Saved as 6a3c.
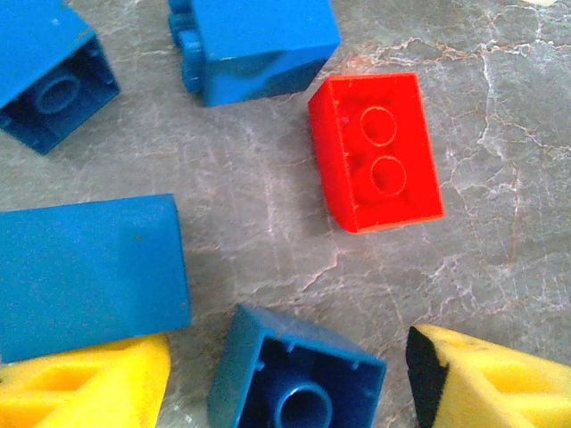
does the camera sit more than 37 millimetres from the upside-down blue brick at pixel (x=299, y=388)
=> yes
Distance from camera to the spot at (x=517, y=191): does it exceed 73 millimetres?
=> yes
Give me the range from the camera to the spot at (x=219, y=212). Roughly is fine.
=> Estimated at 117 millimetres.
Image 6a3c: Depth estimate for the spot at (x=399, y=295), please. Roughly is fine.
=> Approximately 130 millimetres.
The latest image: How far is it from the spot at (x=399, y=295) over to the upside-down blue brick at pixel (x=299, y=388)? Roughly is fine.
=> Close to 64 millimetres.
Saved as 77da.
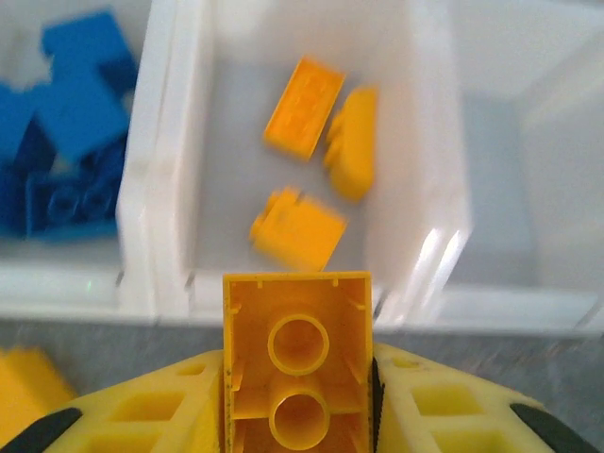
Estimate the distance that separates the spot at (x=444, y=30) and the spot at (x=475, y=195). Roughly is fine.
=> Close to 114 millimetres.
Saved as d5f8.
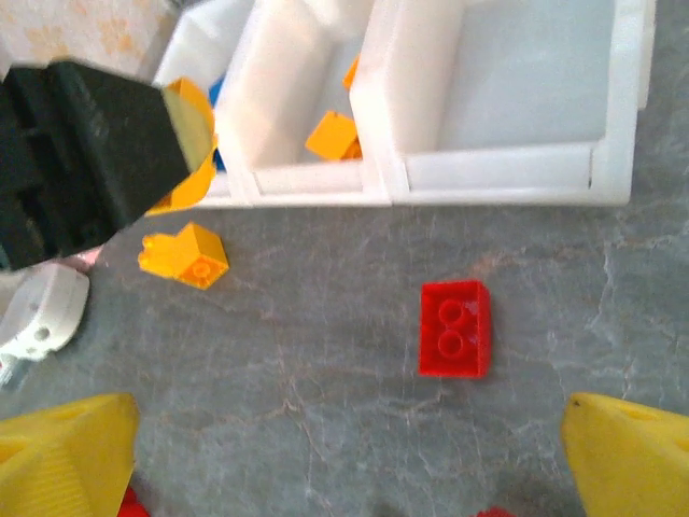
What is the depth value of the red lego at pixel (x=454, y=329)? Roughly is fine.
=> Roughly 215 millimetres.
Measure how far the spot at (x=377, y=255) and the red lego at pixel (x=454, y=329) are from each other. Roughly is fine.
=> Straight line: 82 millimetres.
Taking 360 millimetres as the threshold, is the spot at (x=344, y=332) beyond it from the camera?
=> no
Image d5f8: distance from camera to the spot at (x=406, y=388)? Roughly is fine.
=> That's 237 millimetres.
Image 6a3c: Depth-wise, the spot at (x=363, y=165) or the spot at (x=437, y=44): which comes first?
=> The spot at (x=363, y=165), it seems.
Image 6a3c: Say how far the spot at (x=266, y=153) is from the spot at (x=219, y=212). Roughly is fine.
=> Estimated: 26 millimetres.
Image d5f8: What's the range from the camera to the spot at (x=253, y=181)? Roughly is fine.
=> It's about 302 millimetres away.
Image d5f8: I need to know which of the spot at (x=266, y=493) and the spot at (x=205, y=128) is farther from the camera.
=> It's the spot at (x=266, y=493).
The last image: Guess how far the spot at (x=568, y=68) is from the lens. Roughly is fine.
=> About 249 millimetres from the camera.
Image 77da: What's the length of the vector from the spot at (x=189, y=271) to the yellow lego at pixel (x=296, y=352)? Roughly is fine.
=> ~97 millimetres
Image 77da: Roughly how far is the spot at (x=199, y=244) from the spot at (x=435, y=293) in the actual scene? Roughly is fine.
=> Estimated: 129 millimetres.
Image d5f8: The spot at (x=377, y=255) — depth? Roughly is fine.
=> About 278 millimetres.
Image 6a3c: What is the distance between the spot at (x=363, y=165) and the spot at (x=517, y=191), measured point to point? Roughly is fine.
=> Just about 84 millimetres.
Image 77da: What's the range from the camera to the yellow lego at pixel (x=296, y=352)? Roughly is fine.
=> Estimated at 87 millimetres.
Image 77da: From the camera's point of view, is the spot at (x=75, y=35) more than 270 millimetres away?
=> no
